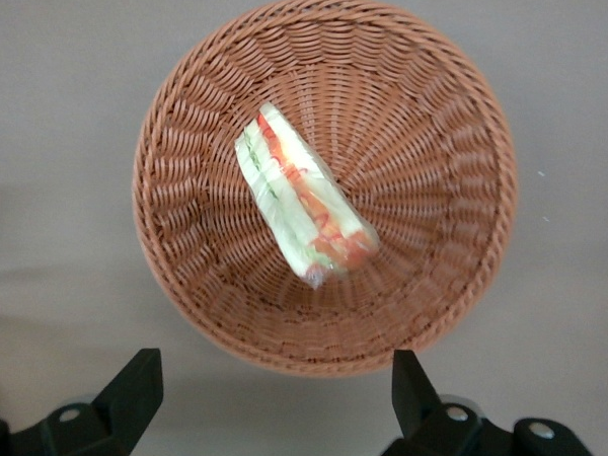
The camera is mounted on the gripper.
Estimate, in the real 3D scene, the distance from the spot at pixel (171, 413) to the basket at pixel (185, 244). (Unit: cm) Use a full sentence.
The real-world distance between the spot at pixel (171, 413) and the basket at pixel (185, 244) is approximately 19.9 cm.
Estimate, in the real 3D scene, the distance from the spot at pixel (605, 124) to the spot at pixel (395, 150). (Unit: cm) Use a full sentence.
The real-world distance between the spot at pixel (605, 124) and the spot at pixel (395, 150) is approximately 18.6 cm.
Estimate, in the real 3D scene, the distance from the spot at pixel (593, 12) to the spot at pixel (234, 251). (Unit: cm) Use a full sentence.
The real-world distance between the spot at pixel (593, 12) and the spot at pixel (234, 251) is approximately 35.5 cm.
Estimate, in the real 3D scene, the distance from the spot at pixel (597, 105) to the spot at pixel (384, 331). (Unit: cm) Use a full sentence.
The real-world distance between the spot at pixel (597, 105) and the spot at pixel (384, 331) is approximately 26.5 cm.
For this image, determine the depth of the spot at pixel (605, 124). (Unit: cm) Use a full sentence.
The z-distance from the camera to the spot at pixel (605, 124) is 33.2 cm.
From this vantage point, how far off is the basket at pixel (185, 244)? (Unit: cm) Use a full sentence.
The camera sees the basket at pixel (185, 244) at a depth of 33.3 cm.
